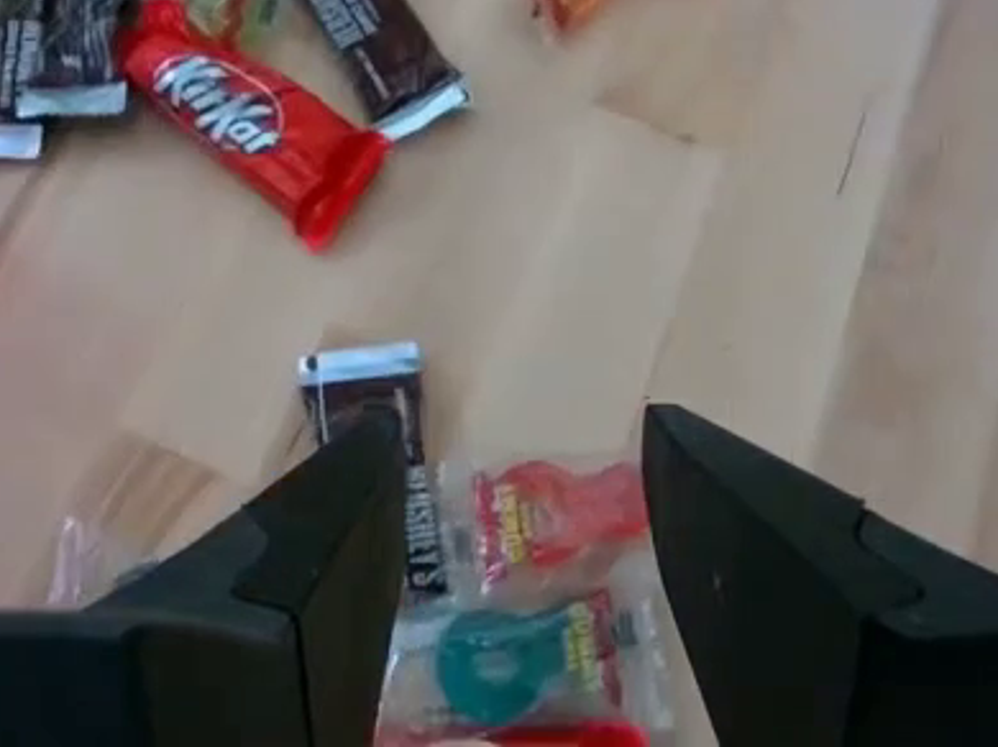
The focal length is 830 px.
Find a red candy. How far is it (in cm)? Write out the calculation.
Pixel: (300, 154)
Edges: (120, 38), (357, 199)
Span in pixels = √((357 − 120)² + (199 − 38)²) = 287 px
Actual span ≈ 8.7 cm
Depth = focal length × actual span ÷ span in pixels = 830 × 8.7 ÷ 287 = 25.2 cm
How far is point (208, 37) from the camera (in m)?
0.245
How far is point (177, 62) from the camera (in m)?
0.233
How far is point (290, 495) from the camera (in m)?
0.078
